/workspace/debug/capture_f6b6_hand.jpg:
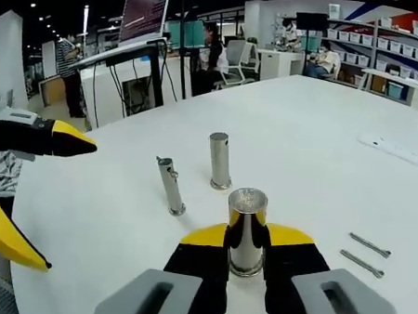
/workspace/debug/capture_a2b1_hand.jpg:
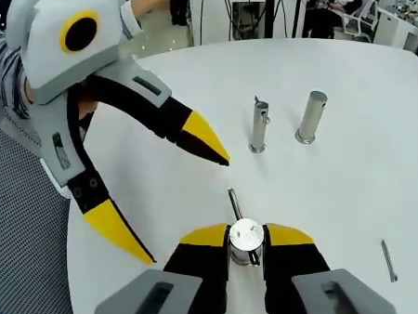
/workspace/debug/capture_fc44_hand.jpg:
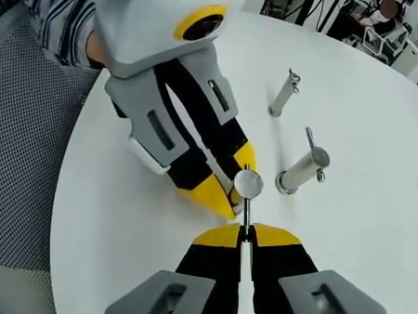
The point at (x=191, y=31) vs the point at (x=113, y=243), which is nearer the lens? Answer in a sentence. It's the point at (x=191, y=31).
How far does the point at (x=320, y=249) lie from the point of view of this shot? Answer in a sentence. It's about 0.16m away.
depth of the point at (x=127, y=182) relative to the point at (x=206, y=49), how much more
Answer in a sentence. The point at (x=127, y=182) is 0.05m farther back.
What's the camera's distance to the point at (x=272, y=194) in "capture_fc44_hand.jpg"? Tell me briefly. About 0.19m from the camera.
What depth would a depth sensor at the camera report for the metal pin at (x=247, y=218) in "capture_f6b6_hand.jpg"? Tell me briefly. Depth: 0.09m.
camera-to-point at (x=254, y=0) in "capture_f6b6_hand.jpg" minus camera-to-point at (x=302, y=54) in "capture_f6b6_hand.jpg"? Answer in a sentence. That's about 1.21m.
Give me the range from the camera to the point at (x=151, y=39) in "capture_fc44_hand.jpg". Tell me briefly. Close to 0.07m.
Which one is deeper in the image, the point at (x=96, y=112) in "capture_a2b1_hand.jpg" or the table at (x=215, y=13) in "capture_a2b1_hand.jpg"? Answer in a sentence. That would be the table at (x=215, y=13) in "capture_a2b1_hand.jpg".
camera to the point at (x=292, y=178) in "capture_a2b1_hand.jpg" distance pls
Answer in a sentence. I'd estimate 0.19m.
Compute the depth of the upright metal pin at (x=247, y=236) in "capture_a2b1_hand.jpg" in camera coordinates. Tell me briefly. 0.11m from the camera.
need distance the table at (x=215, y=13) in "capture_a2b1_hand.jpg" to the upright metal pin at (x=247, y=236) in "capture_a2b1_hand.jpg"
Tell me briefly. ~1.93m
